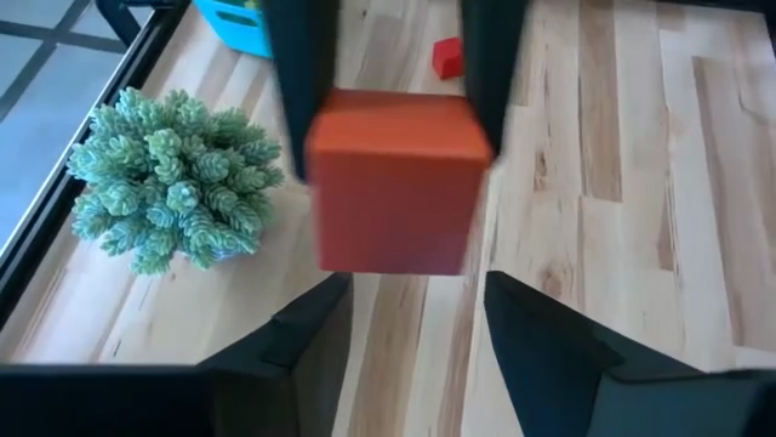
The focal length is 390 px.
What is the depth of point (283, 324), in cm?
7.3
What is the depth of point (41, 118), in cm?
152.7
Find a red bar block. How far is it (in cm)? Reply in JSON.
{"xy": [400, 155], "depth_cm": 6.8}
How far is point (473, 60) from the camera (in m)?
0.077
